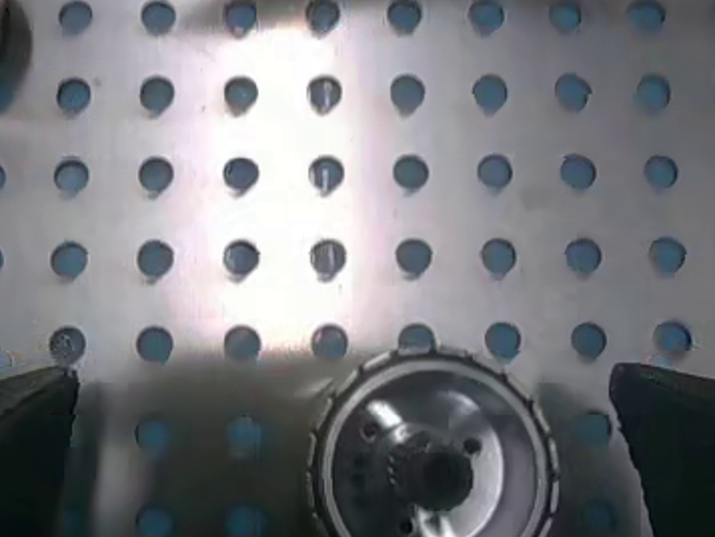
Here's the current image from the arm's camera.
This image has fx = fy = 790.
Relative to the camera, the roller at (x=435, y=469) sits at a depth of 129 millimeters.
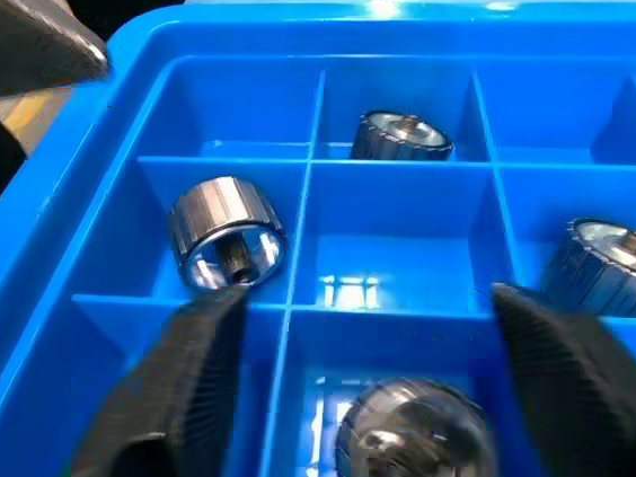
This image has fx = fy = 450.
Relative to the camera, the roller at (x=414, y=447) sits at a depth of 97 millimeters.
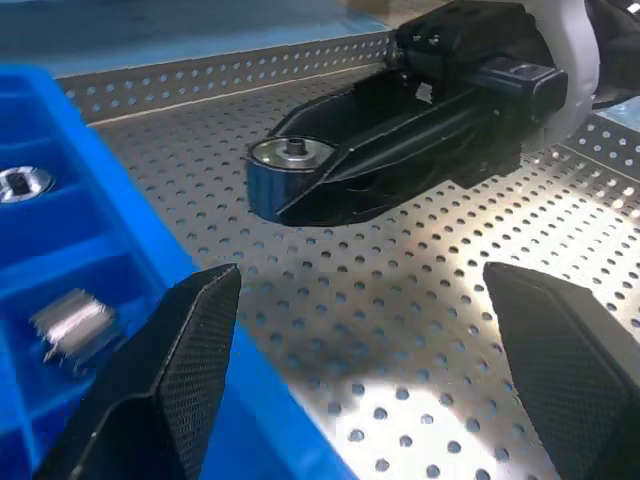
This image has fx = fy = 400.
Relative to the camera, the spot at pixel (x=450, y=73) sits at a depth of 141 millimeters.
